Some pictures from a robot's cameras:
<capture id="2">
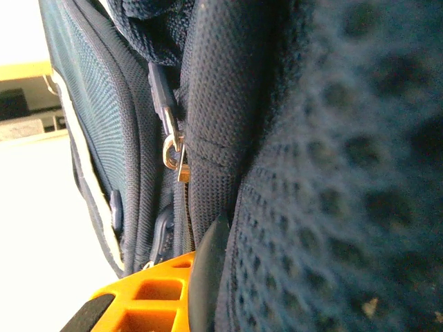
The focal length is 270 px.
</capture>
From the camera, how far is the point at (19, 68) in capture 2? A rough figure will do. 529 mm
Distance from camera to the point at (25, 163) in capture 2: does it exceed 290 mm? yes
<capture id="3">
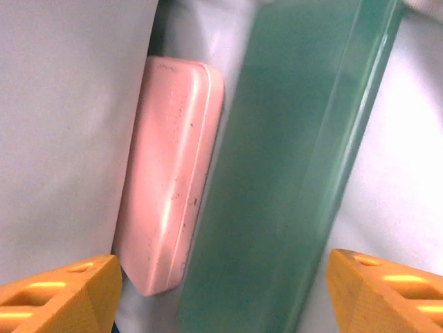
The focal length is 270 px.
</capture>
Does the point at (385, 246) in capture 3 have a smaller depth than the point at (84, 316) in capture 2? no
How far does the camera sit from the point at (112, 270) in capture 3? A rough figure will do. 87 mm
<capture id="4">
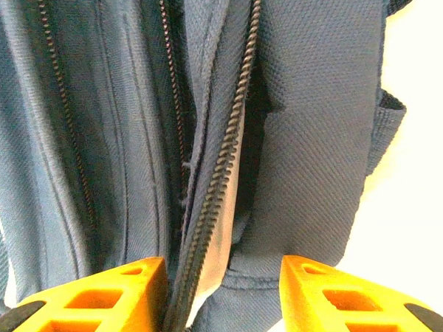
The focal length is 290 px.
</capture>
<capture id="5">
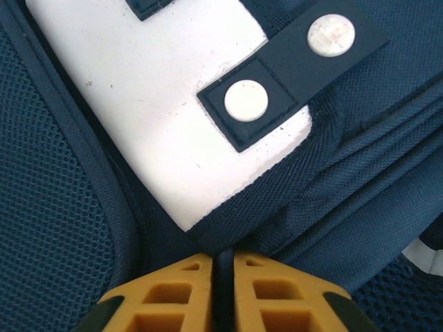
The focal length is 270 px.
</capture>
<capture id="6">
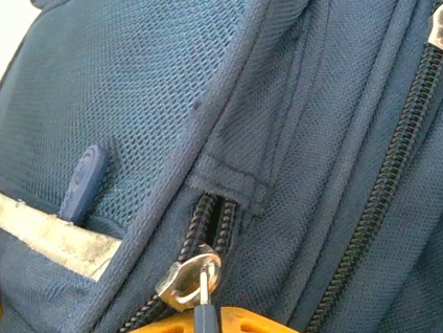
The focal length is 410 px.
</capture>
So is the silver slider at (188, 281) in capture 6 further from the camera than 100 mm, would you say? no
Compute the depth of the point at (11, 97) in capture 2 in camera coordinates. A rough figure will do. 2717 mm
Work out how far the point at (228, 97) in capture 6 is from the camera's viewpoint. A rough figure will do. 84 mm
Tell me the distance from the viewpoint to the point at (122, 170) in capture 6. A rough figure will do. 97 mm
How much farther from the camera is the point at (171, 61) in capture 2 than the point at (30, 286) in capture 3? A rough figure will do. 22 mm
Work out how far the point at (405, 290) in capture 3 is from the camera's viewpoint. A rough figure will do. 72 mm
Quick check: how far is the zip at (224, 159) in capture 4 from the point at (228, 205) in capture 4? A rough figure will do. 18 mm
